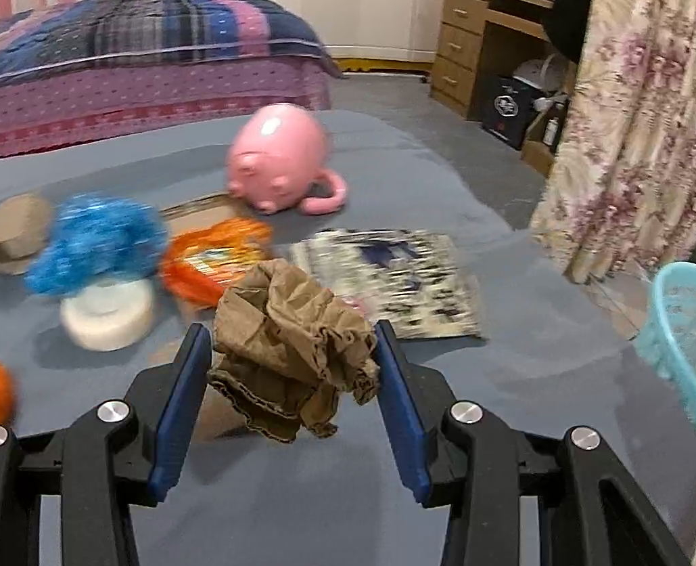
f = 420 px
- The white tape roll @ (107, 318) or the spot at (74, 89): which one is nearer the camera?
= white tape roll @ (107, 318)
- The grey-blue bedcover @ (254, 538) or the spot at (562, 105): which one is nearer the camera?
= grey-blue bedcover @ (254, 538)
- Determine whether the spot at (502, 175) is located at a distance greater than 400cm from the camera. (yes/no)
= no
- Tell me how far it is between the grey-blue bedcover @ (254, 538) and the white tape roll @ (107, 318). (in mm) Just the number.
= 147
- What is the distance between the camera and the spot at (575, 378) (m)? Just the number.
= 0.241
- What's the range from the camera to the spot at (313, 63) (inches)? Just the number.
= 42.2
